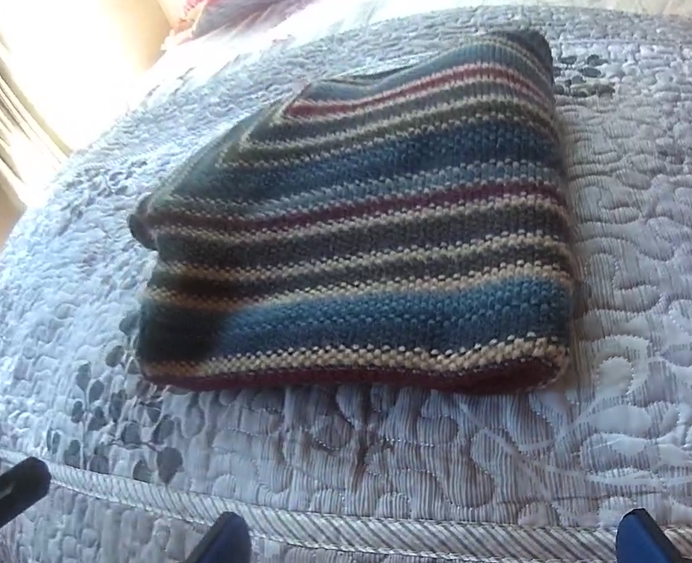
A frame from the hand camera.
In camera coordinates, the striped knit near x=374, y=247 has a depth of 24.4 cm.
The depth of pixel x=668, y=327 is 18.3 cm.
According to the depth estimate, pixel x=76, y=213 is 60.6 cm from the camera.
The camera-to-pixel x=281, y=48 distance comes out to 70.1 cm.
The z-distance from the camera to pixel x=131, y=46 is 182.2 cm.
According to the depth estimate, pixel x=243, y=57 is 75.4 cm from the camera.
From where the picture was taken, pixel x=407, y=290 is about 22.1 cm away.
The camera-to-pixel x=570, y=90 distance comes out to 35.4 cm.
